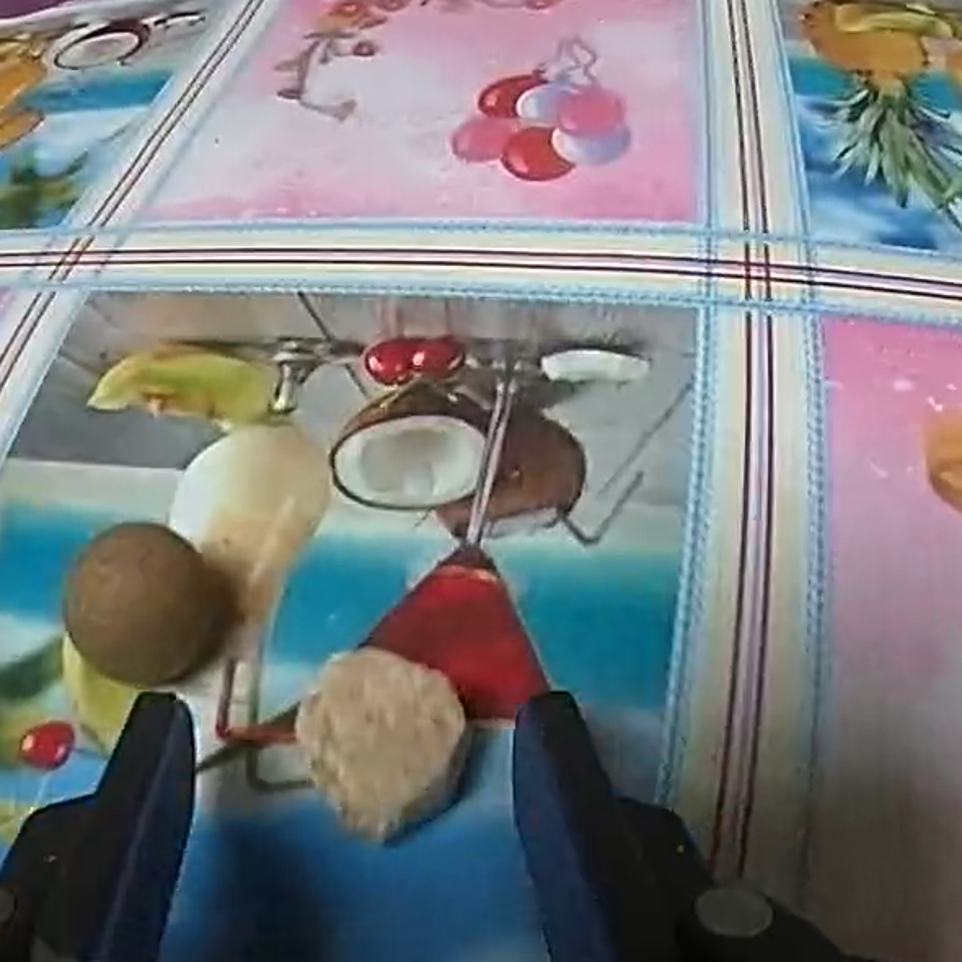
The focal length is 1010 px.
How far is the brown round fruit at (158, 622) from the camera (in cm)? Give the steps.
Physical size ≈ 2.3 cm
Edge pixels: (84, 548), (200, 664)
Apparent size = sqrt((200 - 84)^2 + (664 - 548)^2) = 164 px
Depth = focal length * physical size / apparent size = 1010 * 2.3 / 164 = 14.2 cm
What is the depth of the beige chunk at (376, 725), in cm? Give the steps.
Physical size ≈ 2.4 cm
Edge pixels: (335, 655), (430, 815)
Apparent size = sqrt((430 - 335)^2 + (815 - 655)^2) = 186 px
Depth = focal length * physical size / apparent size = 1010 * 2.4 / 186 = 13.0 cm
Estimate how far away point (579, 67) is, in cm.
22.3
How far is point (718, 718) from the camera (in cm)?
12.2
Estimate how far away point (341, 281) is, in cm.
18.9
